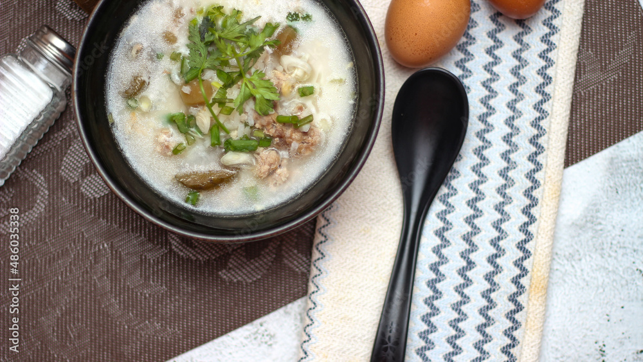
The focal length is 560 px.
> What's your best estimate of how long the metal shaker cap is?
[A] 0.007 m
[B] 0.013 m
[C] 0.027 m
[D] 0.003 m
C
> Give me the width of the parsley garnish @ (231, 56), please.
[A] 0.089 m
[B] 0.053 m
B
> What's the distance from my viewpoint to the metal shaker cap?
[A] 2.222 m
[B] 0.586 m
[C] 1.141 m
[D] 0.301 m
D
